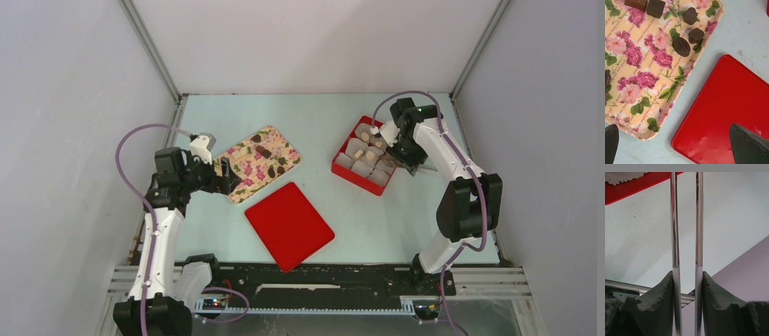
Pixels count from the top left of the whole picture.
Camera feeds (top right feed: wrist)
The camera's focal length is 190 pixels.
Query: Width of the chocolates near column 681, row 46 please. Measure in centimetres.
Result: 2.5 centimetres
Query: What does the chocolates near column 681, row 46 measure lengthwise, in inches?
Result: 1.5 inches
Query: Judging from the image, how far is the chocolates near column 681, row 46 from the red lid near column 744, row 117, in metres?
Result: 0.174 metres
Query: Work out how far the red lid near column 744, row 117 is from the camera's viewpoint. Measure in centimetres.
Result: 35.6 centimetres
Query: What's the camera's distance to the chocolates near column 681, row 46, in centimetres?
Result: 33.0 centimetres
